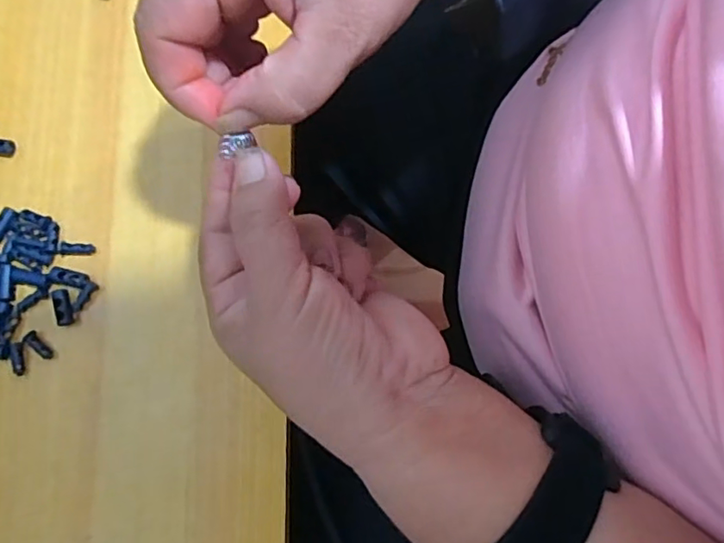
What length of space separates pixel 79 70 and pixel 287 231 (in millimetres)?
205

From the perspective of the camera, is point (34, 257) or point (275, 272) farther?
point (34, 257)

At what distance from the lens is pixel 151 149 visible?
0.296m

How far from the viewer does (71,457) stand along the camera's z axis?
0.273 metres

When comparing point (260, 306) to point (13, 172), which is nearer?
point (260, 306)

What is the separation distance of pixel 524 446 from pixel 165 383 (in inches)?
6.89

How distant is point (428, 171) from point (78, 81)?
220mm

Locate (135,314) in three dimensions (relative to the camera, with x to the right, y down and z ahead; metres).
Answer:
(-0.116, 0.022, 0.283)

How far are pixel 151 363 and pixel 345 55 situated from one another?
0.181 metres

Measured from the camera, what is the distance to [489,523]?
179 millimetres

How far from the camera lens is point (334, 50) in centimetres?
18.1

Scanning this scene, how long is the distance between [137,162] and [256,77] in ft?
0.469

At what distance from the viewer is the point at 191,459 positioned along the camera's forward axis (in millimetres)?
272

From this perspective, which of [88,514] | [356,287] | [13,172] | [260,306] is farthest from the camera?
[13,172]

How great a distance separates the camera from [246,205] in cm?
18.8

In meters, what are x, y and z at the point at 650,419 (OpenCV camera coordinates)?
(0.102, 0.052, 0.195)

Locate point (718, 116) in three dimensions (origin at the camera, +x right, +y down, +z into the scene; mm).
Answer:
(102, -44, 158)

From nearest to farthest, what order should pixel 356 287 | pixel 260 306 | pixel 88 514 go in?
pixel 260 306
pixel 356 287
pixel 88 514

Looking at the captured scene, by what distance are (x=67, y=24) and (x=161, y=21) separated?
0.186m

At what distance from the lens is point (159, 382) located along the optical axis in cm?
27.6

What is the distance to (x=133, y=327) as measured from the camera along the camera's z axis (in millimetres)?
282

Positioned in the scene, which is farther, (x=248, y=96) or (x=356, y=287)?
(x=356, y=287)

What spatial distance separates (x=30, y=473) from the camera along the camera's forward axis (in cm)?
27.2
